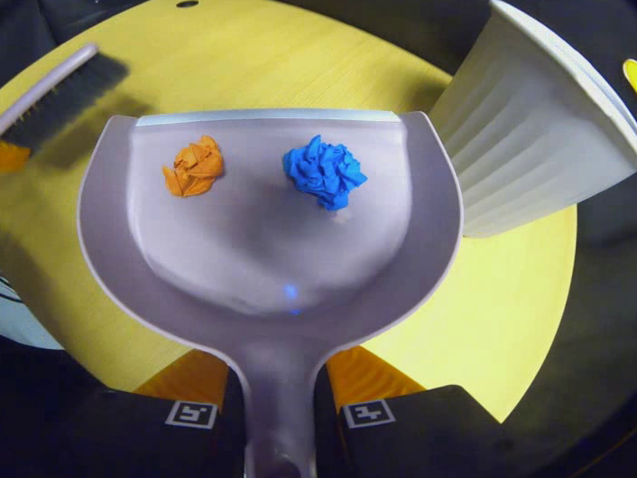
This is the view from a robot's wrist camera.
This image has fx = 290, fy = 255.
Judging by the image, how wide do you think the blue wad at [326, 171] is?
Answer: 4 cm
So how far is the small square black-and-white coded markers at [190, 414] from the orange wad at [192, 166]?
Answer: 14 cm
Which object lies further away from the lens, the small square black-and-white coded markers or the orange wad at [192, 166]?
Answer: The orange wad
